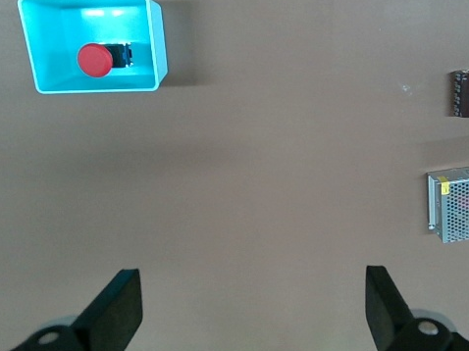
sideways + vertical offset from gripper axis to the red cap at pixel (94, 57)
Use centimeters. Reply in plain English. In the gripper frame, pointing the fingers straight at the red cap at pixel (94, 57) calls for a shift of 19.5 centimeters to the left and 12.3 centimeters up.
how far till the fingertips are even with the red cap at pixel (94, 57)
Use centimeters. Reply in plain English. Ignoring sideways offset, the red cap at pixel (94, 57) is ahead of the fingertips along the tool axis by 26.5 centimeters.
